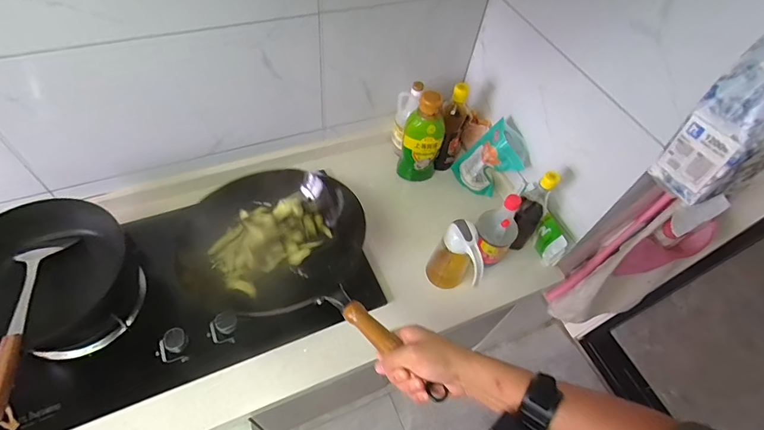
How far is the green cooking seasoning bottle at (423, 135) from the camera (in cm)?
101.6
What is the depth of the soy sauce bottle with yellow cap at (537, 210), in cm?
90.7
